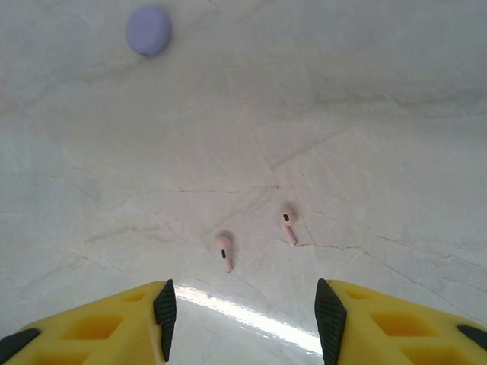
Tell me the along-axis distance from the gripper's tips to the small round purple disc.
Answer:
27.0 cm
sideways and vertical correction to aim the gripper at the small round purple disc?
Answer:
Left: 9.6 cm; up: 7.9 cm
